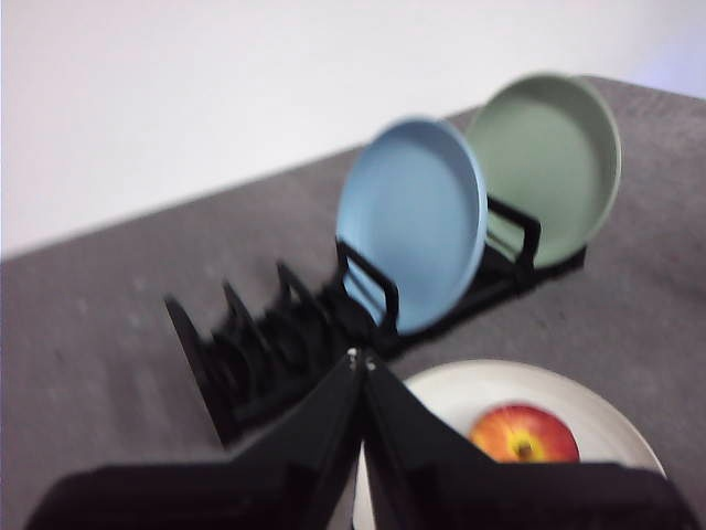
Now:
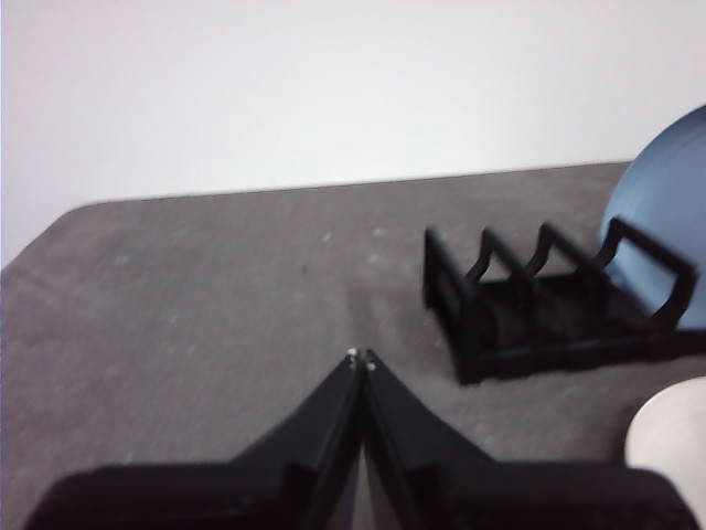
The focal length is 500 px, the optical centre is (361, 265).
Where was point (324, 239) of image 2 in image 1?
[80, 308]
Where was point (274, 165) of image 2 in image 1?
[8, 227]
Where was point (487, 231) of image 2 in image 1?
[227, 283]
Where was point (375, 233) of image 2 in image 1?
[136, 287]
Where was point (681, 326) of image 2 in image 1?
[399, 329]
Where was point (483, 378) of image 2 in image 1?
[243, 429]
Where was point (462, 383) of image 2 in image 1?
[223, 443]
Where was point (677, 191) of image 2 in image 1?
[383, 202]
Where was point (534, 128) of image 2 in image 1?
[282, 130]
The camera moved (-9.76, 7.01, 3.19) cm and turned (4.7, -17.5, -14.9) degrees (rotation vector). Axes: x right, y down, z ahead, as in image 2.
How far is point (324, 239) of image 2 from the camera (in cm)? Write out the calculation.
Same point in image 1: (80, 308)
Lens distortion: small
Without the rotation = (80, 308) rotated by (-4.7, 17.5, 14.9) degrees = (248, 295)
Disparity in x = 248 - 324 = -76 px
Pixels from centre = 248 - 361 = -113 px
Depth = (focal length * move right - pixels from centre * move ahead) / disparity = (500 * (-9.76) - (-113) * 3.19) / (-76) = (-4880 - (-360.47)) / (-76) = -4519.53 / (-76) = 59.5 cm
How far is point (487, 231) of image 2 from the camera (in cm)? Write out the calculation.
Same point in image 1: (227, 283)
Lens distortion: small
Without the rotation = (227, 283) rotated by (-4.7, 17.5, 14.9) degrees = (376, 308)
Disparity in x = 376 - 487 = -111 px
Pixels from centre = 376 - 361 = 15 px
Depth = (focal length * move right - pixels from centre * move ahead) / disparity = (500 * (-9.76) - 15 * 3.19) / (-111) = (-4880 - 47.85) / (-111) = -4927.85 / (-111) = 44.4 cm
